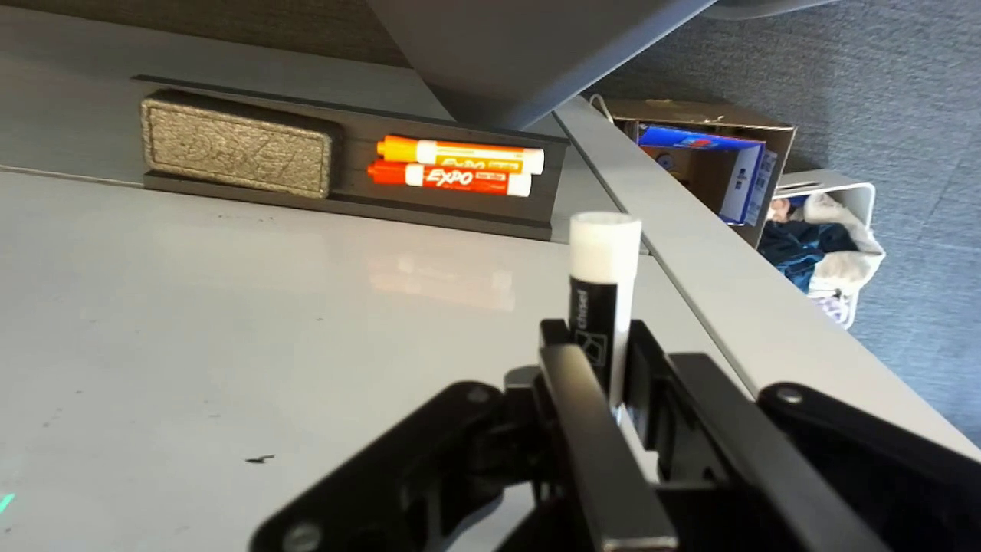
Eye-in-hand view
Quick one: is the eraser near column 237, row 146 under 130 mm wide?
yep
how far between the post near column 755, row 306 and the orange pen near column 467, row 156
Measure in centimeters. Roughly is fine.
23
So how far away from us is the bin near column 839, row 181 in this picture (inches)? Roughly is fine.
52
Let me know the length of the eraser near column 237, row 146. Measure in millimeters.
131
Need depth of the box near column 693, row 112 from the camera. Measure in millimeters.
1174
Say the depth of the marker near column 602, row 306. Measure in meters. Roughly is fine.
0.15
